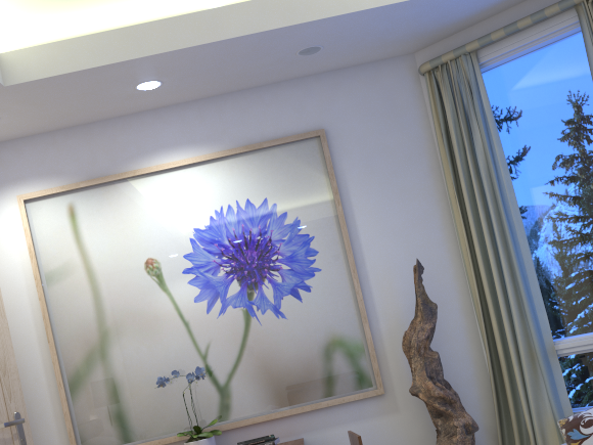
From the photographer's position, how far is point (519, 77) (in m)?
4.69

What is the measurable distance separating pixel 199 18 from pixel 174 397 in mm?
1940

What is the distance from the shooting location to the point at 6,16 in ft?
13.7

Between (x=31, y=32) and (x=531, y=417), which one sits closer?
(x=31, y=32)

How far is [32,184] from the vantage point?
16.2 ft

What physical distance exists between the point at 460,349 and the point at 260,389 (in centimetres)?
110

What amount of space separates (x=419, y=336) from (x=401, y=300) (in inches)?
12.3

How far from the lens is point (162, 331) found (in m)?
4.82

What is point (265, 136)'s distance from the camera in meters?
4.97

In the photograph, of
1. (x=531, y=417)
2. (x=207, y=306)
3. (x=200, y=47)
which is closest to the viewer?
(x=200, y=47)

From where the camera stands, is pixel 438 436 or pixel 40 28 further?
pixel 438 436

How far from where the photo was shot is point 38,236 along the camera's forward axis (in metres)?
4.89

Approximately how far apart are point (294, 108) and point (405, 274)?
108cm

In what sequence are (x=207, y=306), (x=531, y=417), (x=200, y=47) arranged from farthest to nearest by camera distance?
(x=207, y=306) > (x=531, y=417) > (x=200, y=47)

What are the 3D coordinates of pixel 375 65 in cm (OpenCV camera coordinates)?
(43, -85, 502)

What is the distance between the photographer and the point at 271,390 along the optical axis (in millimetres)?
4778

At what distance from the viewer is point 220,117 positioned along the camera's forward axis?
499 cm

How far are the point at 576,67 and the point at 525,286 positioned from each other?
1107 mm

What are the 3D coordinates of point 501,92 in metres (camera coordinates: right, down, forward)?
(1.07, -0.67, 4.77)

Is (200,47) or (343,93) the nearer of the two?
(200,47)

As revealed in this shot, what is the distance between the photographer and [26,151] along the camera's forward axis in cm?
496

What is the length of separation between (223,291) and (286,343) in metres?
0.44

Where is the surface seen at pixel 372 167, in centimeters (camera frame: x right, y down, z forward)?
(41, -30, 495)
